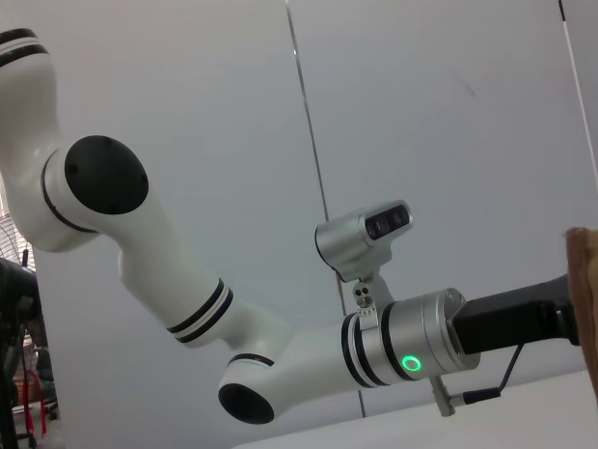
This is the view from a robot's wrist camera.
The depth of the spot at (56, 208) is 17 inches.
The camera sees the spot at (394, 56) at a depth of 33 inches.
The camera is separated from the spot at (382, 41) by 33 inches.
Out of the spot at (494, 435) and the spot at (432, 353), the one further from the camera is the spot at (494, 435).
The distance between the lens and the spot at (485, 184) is 33 inches.
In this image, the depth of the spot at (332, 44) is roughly 33 inches.
